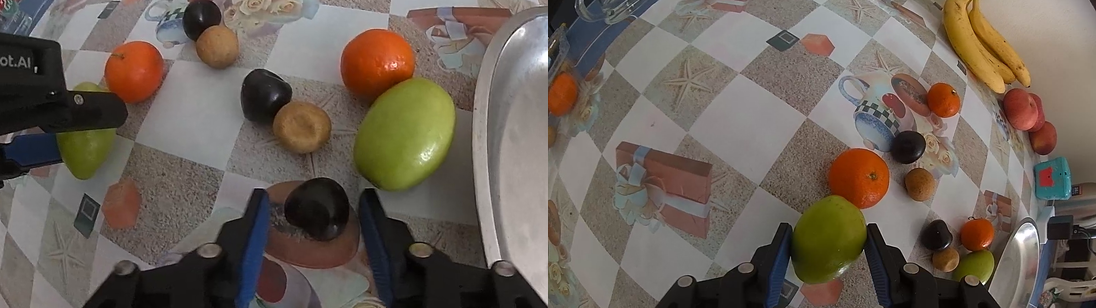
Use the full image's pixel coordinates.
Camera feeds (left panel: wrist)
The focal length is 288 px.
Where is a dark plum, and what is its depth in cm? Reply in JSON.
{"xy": [318, 208], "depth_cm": 10.9}
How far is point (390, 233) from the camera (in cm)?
8.6
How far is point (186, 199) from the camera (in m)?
0.132
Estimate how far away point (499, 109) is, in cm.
12.6
